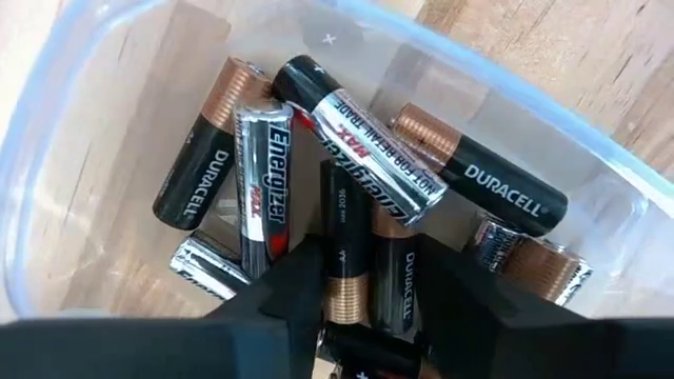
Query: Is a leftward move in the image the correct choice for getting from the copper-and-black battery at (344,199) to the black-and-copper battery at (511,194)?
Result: no
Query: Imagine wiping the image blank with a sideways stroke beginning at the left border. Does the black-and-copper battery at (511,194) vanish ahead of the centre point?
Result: no
